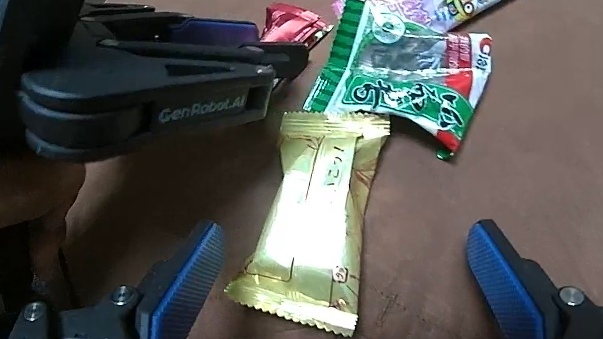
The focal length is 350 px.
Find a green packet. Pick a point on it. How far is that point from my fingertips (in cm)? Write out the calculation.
Where the fingertips would meet: at (347, 225), depth ≈ 12.9 cm
Green packet: at (389, 64), depth ≈ 16.4 cm
Ahead = object depth - fingertip depth = 16.4 - 12.9 = 3.5 cm
Right of the fingertips ≈ 2.0 cm
Down from the fingertips ≈ -6.7 cm
Total distance = sqrt(ahead^2 + right^2 + down^2) = sqrt(3.5^2 + 2.0^2 + (-6.7)^2) = 7.8 cm
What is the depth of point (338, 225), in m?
0.121
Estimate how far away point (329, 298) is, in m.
0.113
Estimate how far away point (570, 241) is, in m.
0.116
